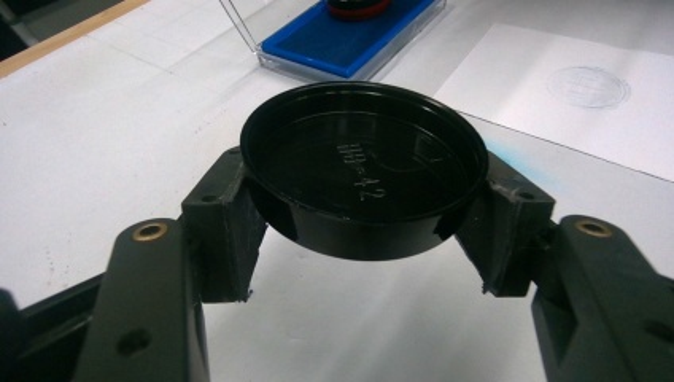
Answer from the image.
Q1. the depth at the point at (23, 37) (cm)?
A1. 125.6 centimeters.

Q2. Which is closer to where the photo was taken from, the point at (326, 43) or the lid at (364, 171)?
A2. The lid at (364, 171).

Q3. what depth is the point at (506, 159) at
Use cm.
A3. 18.0 centimeters.

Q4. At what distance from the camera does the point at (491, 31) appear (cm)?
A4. 25.7 centimeters.

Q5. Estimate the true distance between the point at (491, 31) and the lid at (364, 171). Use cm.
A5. 23.3 centimeters.

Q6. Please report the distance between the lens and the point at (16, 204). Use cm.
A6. 20.7 centimeters.

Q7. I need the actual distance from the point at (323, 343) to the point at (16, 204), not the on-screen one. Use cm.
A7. 20.8 centimeters.

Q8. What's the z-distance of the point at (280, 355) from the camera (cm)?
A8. 13.5 centimeters.

